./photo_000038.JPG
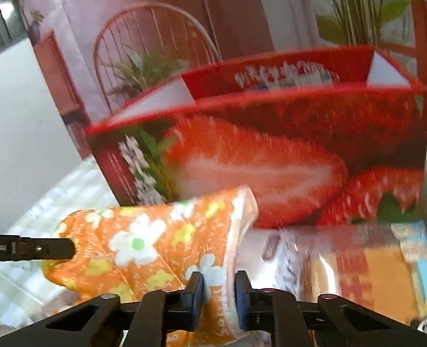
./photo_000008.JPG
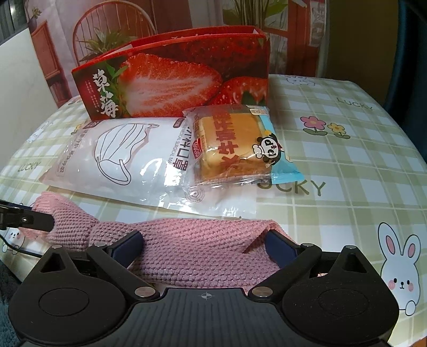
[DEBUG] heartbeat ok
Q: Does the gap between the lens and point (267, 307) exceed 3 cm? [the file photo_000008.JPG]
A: Yes.
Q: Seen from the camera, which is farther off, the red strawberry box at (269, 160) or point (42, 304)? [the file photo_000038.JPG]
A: Point (42, 304).
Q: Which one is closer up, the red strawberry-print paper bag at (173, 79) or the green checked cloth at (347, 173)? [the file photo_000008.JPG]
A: The green checked cloth.
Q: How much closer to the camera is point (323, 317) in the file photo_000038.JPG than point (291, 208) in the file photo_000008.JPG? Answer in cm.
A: 10.5 cm.
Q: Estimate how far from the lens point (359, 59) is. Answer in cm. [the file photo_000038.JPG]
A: Roughly 32.5 cm.
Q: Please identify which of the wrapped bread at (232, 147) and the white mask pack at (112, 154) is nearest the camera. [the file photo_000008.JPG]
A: The wrapped bread.
